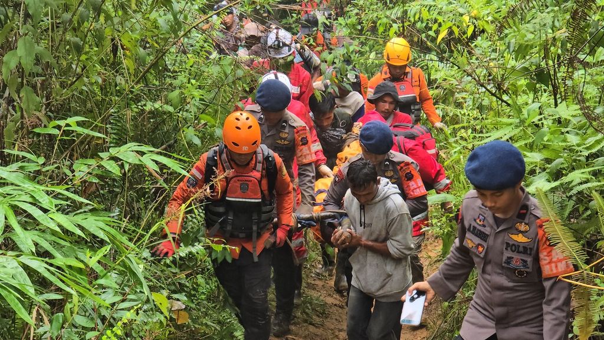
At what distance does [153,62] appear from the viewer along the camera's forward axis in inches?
203

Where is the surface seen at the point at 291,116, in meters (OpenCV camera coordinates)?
(-0.10, -0.53, 6.82)

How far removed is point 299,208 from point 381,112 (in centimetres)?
200

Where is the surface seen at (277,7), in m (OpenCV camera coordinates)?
(-0.23, -1.53, 6.50)

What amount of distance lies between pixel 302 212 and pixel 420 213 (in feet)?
3.49

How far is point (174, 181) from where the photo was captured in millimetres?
5402

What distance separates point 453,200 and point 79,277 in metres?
2.90

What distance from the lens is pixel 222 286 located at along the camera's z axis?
5.90 metres

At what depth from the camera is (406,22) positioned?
8.76m

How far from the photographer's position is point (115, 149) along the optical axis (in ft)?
13.2

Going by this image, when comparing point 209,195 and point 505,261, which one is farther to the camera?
point 209,195

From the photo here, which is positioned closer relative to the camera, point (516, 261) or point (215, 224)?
point (516, 261)

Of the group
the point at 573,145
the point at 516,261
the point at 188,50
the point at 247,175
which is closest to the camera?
the point at 516,261

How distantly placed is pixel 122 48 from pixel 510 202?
12.1 feet

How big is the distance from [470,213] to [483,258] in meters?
0.27

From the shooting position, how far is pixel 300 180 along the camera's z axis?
687 cm

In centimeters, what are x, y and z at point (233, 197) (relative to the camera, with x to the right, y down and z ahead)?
(-54, 22, 545)

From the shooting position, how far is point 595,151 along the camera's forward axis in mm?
4250

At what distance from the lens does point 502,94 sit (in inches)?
214

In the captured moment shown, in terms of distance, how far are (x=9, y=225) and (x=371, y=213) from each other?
8.32 ft

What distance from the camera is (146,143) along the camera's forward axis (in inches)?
242

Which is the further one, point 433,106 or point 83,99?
point 433,106

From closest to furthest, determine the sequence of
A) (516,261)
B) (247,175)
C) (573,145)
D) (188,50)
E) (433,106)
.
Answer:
(516,261) < (573,145) < (247,175) < (188,50) < (433,106)
